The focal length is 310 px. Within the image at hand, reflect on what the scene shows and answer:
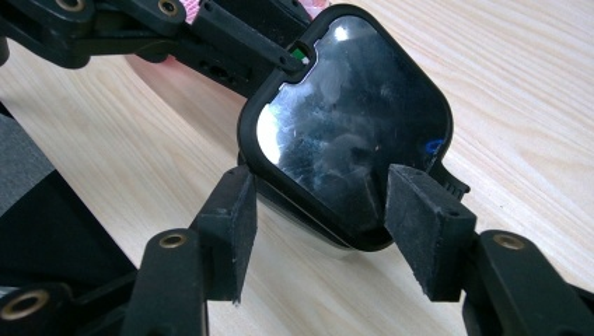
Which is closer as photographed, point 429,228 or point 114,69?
point 429,228

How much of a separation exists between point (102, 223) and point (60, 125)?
9.4 centimetres

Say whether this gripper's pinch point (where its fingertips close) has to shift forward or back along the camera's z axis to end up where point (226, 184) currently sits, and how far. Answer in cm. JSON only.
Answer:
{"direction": "back", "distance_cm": 2.9}

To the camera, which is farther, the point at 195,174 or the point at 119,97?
the point at 119,97

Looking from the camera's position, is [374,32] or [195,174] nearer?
[374,32]

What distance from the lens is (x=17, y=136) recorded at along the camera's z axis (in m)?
0.910

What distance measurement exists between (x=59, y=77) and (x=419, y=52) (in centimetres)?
30.4

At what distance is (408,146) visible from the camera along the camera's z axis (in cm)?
12.5

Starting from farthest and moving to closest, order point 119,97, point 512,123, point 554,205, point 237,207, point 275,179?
point 119,97, point 512,123, point 554,205, point 275,179, point 237,207

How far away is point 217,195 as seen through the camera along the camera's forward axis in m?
0.076

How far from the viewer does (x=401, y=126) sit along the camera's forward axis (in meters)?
0.124

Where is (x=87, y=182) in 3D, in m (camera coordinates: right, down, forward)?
(-0.154, 0.011, 0.224)

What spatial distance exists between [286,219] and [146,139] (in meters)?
0.126

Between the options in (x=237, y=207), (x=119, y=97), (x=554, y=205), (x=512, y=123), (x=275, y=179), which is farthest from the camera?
(x=119, y=97)

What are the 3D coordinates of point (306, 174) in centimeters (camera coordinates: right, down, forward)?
(0.4, 0.2, 11.2)

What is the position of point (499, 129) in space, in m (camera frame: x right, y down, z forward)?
(0.151, -0.029, 0.225)

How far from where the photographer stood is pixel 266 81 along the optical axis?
0.353 feet

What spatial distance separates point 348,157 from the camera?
11.8cm

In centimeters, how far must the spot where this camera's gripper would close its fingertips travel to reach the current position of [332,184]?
0.6

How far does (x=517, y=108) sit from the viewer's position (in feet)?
0.757

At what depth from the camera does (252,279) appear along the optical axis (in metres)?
0.195

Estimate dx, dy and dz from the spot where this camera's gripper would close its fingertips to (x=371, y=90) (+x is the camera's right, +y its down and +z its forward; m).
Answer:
(0.021, -0.037, 0.007)

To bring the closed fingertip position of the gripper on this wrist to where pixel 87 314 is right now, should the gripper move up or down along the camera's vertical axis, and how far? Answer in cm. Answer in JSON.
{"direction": "down", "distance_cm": 2.1}

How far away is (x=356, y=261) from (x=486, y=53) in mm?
201

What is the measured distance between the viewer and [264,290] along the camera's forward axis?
0.632ft

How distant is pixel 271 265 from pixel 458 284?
141 mm

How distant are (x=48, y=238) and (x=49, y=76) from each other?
0.477ft
